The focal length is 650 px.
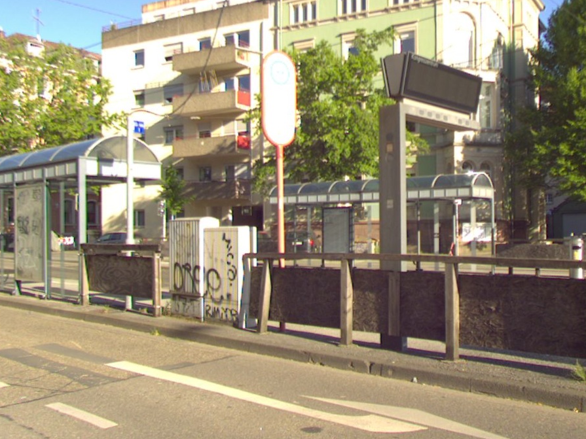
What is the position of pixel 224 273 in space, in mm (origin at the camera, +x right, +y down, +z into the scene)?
(-905, 710, 9003)

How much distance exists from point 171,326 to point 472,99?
16.5 feet

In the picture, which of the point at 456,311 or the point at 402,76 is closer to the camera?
the point at 456,311

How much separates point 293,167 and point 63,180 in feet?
90.5

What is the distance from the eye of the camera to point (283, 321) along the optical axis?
8186mm

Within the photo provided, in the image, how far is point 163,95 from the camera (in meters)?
46.0

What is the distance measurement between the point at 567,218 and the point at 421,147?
23.6 metres

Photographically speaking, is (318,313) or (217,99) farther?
(217,99)

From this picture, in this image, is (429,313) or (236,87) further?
(236,87)

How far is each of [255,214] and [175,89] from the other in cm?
1025

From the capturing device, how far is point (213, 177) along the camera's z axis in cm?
4340

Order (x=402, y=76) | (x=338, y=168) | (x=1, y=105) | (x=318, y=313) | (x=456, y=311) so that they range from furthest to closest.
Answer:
1. (x=1, y=105)
2. (x=338, y=168)
3. (x=318, y=313)
4. (x=402, y=76)
5. (x=456, y=311)

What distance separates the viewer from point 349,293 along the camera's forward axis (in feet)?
23.9

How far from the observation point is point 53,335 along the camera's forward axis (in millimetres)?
9404

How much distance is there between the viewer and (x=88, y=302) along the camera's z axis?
39.7ft

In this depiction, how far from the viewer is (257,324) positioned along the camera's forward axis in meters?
9.07

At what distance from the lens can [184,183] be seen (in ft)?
147

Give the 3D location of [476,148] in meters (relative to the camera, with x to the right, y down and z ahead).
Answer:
(9.80, -3.65, 33.89)

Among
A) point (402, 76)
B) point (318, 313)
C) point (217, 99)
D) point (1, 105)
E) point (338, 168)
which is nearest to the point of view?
point (402, 76)

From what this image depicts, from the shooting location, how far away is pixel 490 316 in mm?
6083

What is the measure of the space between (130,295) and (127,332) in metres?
1.13

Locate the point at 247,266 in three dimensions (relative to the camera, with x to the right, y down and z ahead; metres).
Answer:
(-0.59, 0.62, 8.92)

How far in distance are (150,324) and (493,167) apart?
2815 centimetres
